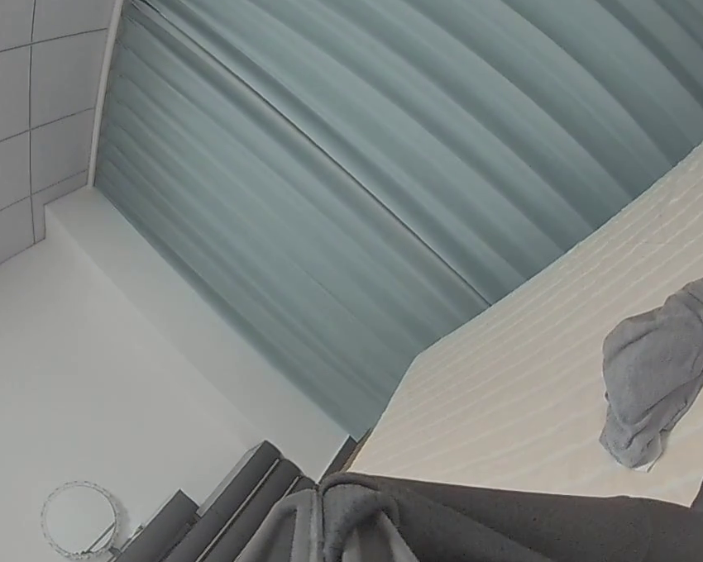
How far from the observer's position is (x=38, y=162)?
2374mm

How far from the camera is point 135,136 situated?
99.60 inches

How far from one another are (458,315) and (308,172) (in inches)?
40.22

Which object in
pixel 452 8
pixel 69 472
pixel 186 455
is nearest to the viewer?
pixel 452 8

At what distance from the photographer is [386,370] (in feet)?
8.372

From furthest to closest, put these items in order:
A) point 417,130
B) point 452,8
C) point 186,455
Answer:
1. point 186,455
2. point 417,130
3. point 452,8

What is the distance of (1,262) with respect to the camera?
268.8 centimetres

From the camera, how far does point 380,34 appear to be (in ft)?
5.120

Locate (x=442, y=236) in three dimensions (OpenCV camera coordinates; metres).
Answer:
(0.410, -0.198, 1.919)

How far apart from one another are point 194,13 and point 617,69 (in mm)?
1914

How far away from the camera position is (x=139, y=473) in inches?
99.38

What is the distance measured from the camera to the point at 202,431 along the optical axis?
2895 mm

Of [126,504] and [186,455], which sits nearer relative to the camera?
[126,504]

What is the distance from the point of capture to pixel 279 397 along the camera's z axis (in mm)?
2991

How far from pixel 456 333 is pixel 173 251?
2.178m

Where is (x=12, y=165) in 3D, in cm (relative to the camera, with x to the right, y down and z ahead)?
(-213.6, -73.6, 217.9)

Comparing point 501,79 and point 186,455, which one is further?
point 186,455

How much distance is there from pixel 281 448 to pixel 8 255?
101.32 inches

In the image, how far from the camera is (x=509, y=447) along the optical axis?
826 mm

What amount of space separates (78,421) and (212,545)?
4.031 ft

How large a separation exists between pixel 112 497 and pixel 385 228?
2409 mm

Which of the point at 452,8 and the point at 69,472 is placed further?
the point at 69,472

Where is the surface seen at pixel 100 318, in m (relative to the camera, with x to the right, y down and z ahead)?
(-1.895, 0.291, 2.918)
